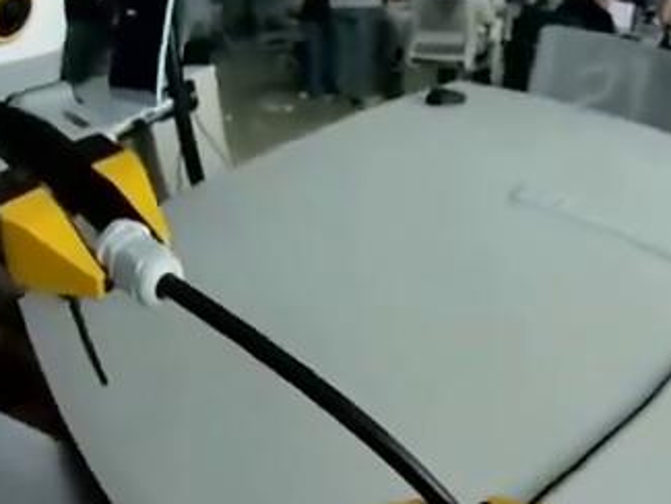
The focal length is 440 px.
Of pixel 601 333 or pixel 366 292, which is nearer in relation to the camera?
pixel 601 333

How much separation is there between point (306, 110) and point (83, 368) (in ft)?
11.35

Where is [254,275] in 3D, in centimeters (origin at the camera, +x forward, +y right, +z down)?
(47.9, -9.0, 2.5)

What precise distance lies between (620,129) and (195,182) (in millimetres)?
939

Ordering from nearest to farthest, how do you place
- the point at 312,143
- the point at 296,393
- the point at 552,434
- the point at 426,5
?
the point at 552,434 < the point at 296,393 < the point at 312,143 < the point at 426,5

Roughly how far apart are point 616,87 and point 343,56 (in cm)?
281.5

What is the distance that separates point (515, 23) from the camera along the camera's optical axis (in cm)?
233.1

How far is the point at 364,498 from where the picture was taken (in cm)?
25.5

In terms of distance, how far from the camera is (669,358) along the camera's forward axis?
11.80 inches

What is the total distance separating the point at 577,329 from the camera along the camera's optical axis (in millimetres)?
351

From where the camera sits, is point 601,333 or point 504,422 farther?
point 601,333

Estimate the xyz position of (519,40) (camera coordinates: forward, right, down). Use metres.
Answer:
(2.340, 1.065, -1.363)

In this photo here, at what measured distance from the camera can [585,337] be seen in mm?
340

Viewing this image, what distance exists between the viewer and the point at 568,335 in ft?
1.13

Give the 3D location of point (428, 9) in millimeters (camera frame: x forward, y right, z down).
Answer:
(2593, 530, -1655)

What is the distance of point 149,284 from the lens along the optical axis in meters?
0.12

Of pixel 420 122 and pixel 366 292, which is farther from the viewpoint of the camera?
pixel 420 122

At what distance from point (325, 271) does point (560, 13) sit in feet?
8.34

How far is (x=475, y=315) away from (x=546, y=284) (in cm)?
9.2

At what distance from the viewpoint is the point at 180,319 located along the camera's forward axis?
1.422 ft

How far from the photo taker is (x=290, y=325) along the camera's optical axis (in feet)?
1.33

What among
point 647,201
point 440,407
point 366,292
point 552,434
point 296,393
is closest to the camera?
point 552,434

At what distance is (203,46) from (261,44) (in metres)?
0.78
